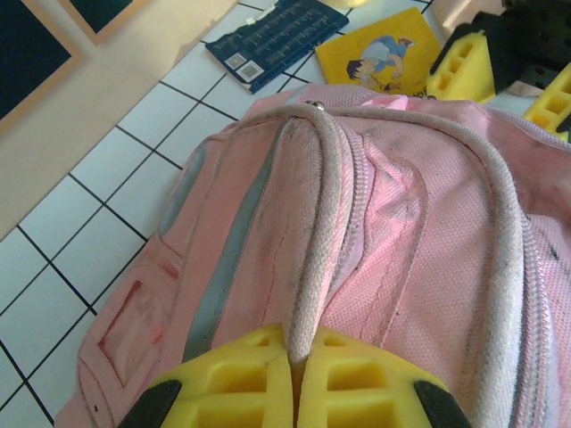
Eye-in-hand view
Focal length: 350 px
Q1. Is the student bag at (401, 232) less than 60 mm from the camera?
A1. no

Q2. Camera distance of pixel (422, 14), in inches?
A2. Somewhere near 19.4 in.

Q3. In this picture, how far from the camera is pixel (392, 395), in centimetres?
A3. The camera is 6.1 cm from pixel (392, 395).

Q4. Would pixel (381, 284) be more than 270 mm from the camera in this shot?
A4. no

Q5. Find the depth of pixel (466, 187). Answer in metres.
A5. 0.119 m from the camera.

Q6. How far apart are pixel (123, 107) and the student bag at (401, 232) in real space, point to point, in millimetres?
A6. About 538 mm, straight-line.

